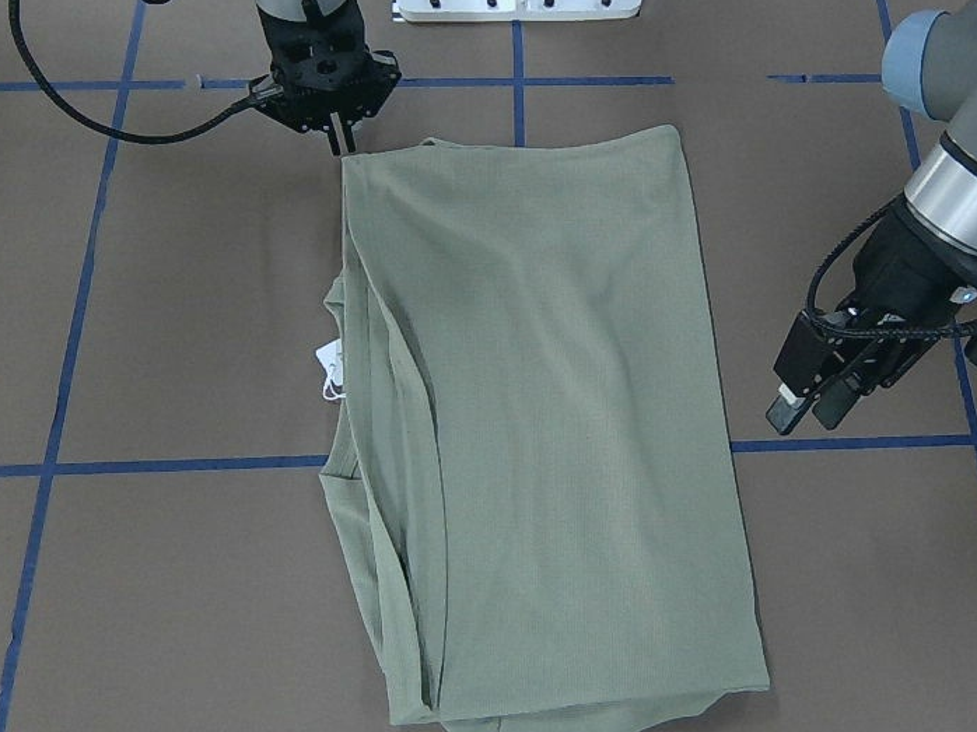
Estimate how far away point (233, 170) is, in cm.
93.2
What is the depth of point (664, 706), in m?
0.74
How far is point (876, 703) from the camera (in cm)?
76.1
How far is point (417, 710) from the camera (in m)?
0.72
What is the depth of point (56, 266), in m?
0.88
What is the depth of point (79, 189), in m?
0.92
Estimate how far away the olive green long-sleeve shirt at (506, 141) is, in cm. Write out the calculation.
Real size ≈ 31.9 cm
Edge pixels: (343, 156), (669, 126)
Size in the image = sqrt((669 - 343)^2 + (156 - 126)^2) = 327 px
Focal length ≈ 970 px
Distance from the camera = focal length * real size / size in the image = 970 * 31.9 / 327 = 94.6 cm
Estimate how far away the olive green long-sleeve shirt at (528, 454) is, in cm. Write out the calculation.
Real size ≈ 35.3 cm
Edge pixels: (322, 484), (734, 423)
Size in the image = sqrt((734 - 322)^2 + (484 - 423)^2) = 416 px
Distance from the camera = focal length * real size / size in the image = 970 * 35.3 / 416 = 82.3 cm
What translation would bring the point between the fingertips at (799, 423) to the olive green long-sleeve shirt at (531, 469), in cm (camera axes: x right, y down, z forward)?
-20.4, 5.0, 10.9
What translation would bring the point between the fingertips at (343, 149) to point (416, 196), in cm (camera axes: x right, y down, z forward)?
7.0, 4.6, -0.4
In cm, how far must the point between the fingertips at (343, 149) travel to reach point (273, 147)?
8.9
